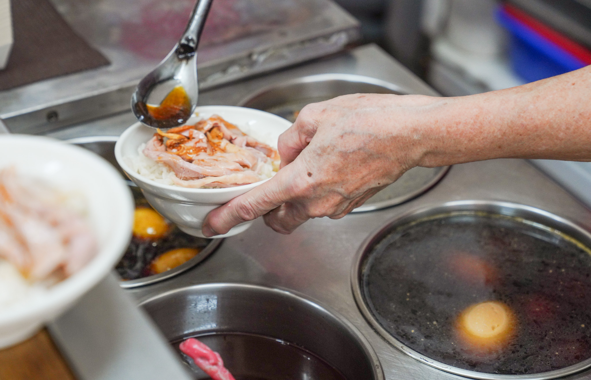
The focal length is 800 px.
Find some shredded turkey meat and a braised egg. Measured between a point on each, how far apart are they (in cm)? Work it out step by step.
Shredded turkey meat: pixel (211, 154), depth ≈ 61.2 cm
Braised egg: pixel (486, 325), depth ≈ 59.8 cm
Gap in the image plane ≈ 24.4 cm
Depth gap = 61.2 − 59.8 = 1.4 cm
Distance = √(gap in the image plane² + depth gap²) = √(24.4² + 1.4²) = 24.4 cm
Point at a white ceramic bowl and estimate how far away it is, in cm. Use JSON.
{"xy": [196, 199], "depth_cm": 57.3}
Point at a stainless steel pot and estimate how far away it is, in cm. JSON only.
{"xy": [269, 324], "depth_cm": 62.3}
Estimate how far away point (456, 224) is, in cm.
69.6
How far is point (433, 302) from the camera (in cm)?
62.1
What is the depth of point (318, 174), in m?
0.574
